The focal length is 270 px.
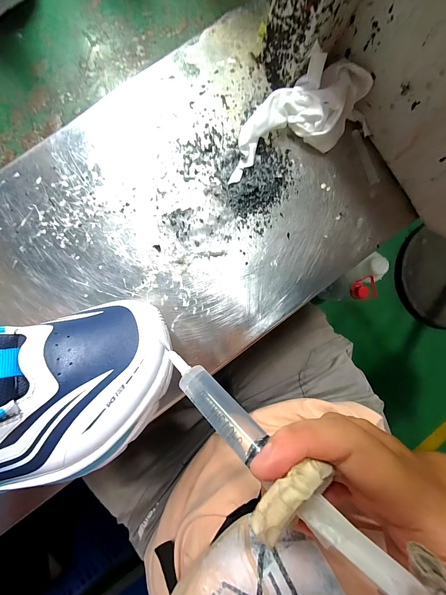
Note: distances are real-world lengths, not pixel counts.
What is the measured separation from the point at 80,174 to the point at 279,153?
16.7 cm

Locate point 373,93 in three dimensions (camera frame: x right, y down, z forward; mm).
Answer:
(115, -155, 206)

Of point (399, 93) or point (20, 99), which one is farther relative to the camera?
point (20, 99)

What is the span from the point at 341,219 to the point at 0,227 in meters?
0.284

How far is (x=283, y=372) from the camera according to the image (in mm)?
405

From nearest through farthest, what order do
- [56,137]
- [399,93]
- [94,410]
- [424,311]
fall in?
[94,410] < [399,93] < [56,137] < [424,311]

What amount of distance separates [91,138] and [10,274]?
127 millimetres

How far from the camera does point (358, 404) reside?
35.8cm

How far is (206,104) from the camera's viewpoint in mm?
225

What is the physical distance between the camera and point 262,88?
0.228 meters

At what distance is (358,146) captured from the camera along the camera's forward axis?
0.768ft

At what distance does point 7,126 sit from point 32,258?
127 mm

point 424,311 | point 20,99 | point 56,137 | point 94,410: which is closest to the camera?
point 94,410

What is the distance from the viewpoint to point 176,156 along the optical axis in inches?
8.86

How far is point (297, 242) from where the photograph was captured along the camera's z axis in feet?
0.771

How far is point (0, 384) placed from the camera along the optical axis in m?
0.137

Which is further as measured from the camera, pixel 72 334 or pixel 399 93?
pixel 399 93

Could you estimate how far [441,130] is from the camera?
0.600ft

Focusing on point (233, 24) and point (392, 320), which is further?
point (392, 320)

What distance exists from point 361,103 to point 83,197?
238 millimetres

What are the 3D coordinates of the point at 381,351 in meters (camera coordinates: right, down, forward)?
(0.577, 0.195, 0.984)

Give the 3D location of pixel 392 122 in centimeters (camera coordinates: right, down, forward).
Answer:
(13.1, -13.4, 20.8)

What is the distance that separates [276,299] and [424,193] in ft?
0.490
